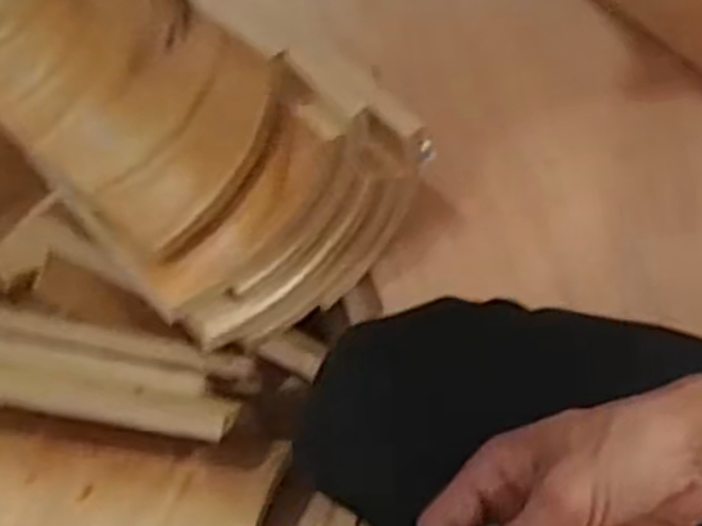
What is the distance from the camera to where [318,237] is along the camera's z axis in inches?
22.85

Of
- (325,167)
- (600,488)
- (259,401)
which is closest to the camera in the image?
(600,488)

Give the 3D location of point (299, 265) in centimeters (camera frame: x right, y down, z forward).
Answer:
(-2.9, 0.1, 58.2)

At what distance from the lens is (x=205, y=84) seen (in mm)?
562

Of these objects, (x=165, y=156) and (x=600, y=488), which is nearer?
(x=600, y=488)

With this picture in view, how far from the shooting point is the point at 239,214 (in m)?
0.559

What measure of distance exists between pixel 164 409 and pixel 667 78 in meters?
0.376

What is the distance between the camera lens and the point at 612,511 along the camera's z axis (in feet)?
1.188

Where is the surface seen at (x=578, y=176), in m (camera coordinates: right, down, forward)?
(0.148, -0.056, 0.597)

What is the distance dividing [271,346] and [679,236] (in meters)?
0.271

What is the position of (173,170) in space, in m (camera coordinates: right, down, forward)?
(-0.102, -0.055, 0.580)

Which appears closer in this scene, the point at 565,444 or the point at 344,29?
the point at 565,444

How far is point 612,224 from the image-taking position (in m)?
0.590

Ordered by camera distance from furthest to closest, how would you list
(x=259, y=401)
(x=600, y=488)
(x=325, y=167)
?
(x=259, y=401) > (x=325, y=167) > (x=600, y=488)

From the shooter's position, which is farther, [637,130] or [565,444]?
[637,130]

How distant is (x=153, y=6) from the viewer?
575 millimetres

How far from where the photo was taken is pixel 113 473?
59.7 centimetres

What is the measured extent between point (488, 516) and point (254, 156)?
25.4 centimetres

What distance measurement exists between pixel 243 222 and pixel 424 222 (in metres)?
0.121

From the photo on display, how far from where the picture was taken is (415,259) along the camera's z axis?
2.006 feet

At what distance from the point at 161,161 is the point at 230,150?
0.164 ft

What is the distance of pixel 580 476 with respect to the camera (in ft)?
1.209
